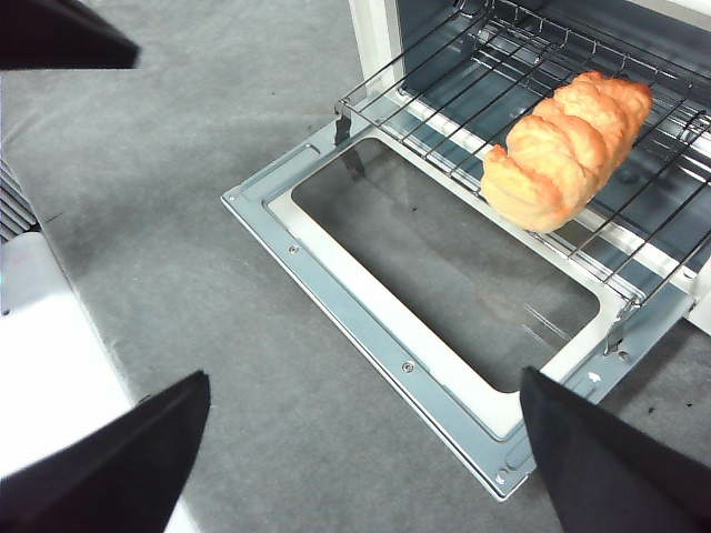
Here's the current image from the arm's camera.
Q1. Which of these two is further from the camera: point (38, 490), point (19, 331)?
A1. point (19, 331)

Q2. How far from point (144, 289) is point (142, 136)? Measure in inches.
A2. Approximately 7.3 inches.

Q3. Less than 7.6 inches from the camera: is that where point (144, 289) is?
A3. no

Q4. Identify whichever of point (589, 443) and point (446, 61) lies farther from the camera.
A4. Point (446, 61), it's more distant.

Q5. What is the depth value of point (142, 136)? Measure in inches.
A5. Point (142, 136) sits about 19.9 inches away.

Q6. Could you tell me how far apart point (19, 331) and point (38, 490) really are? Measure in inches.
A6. Just about 15.7 inches.

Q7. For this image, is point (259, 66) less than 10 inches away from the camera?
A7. no

